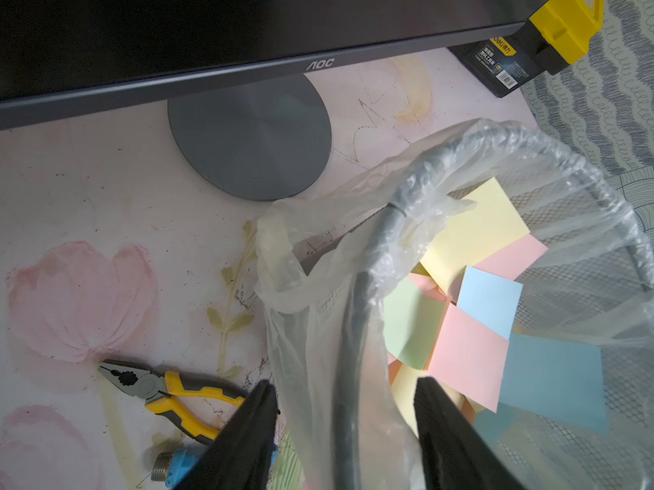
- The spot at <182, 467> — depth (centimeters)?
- 26.5 centimeters.
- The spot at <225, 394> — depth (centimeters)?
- 29.2 centimeters.
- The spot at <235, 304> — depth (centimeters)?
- 32.3 centimeters.
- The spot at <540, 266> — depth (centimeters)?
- 20.5 centimeters.
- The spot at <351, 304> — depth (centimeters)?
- 8.7 centimeters.
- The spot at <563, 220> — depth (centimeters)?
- 17.7 centimeters.
